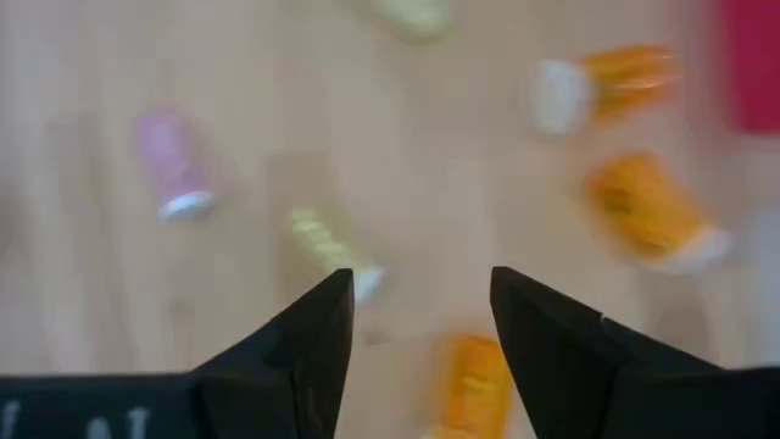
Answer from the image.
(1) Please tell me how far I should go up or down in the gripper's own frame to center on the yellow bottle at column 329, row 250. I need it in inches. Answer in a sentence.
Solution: For the arm to point straight at the yellow bottle at column 329, row 250, its up/down shift in the gripper's own frame is 2.1 inches down.
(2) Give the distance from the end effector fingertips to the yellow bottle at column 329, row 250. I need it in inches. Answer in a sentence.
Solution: Right now, the yellow bottle at column 329, row 250 is 6.1 inches from the gripper tips.
